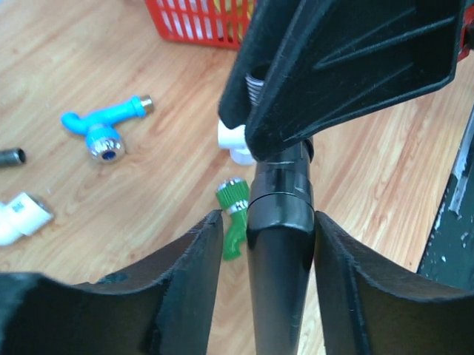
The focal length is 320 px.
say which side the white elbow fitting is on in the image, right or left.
Left
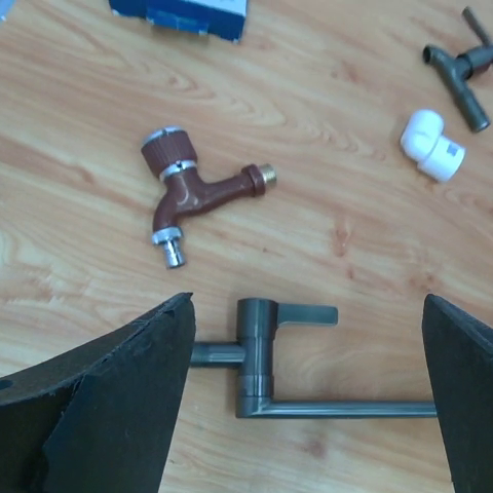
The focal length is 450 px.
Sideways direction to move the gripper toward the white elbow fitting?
Right
